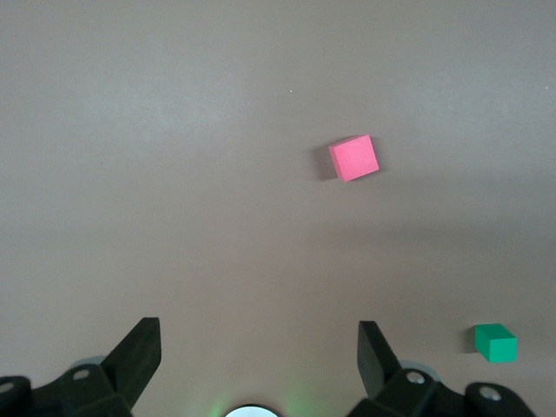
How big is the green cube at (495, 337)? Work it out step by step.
Physical size: about 7.3 cm
Edges: (495, 323), (495, 362)
Apparent size = 362 - 323 = 39 px
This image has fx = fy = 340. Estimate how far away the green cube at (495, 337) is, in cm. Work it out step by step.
Distance from the camera = focal length * physical size / apparent size = 340 * 7.3 / 39 = 63.6 cm
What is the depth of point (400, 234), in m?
0.629
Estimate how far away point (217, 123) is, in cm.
59.1
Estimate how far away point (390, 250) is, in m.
0.636
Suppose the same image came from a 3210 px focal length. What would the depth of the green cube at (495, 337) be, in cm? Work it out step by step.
Distance from the camera = focal length * physical size / apparent size = 3210 * 7.3 / 39 = 600.8 cm
